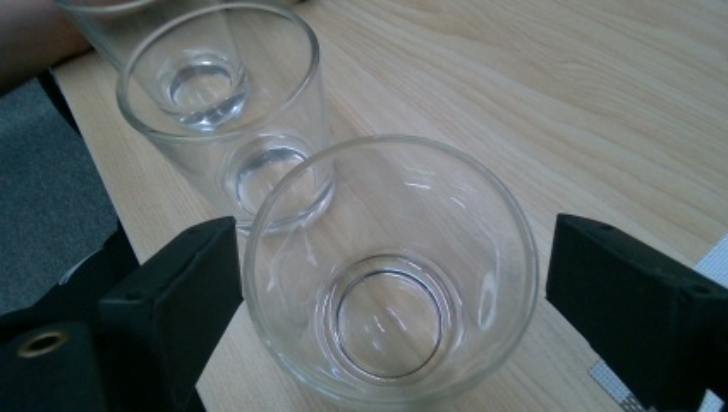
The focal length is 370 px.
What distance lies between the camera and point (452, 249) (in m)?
0.183

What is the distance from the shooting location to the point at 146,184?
0.702ft

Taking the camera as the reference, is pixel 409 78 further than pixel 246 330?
Yes

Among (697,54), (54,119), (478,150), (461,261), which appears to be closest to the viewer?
(461,261)

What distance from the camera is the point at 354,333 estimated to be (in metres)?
0.166

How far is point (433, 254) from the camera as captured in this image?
18.2 centimetres

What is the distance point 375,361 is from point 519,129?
0.499 feet

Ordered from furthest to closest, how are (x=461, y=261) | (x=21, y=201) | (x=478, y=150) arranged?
(x=21, y=201) → (x=478, y=150) → (x=461, y=261)

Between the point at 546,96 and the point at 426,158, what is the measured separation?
89mm

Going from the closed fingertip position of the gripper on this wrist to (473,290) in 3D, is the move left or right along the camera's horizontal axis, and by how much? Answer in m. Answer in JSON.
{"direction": "right", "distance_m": 0.042}

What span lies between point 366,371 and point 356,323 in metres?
0.021

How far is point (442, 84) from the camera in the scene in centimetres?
23.9

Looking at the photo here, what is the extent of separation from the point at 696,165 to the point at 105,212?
114.8 centimetres

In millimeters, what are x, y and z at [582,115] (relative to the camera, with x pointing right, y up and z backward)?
(130, 53, -220)

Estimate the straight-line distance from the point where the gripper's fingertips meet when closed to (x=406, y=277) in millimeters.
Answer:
72

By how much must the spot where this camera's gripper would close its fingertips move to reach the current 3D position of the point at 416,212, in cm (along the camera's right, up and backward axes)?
(1.9, 0.3, -8.2)

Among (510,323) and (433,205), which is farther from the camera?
(433,205)

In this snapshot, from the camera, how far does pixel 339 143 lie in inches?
8.54

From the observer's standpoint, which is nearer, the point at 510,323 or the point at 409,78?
the point at 510,323

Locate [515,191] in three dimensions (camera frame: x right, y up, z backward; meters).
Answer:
(0.081, 0.008, -0.197)

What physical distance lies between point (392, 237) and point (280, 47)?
0.109m

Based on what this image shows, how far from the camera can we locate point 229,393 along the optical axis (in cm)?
15.7

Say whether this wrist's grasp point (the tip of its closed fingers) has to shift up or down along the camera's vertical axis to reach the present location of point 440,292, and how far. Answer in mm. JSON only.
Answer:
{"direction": "down", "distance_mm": 34}

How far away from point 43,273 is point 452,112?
1085mm

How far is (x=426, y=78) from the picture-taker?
0.243 meters

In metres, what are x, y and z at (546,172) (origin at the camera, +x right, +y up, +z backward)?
(0.100, 0.018, -0.202)

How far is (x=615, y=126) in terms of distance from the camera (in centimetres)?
21.5
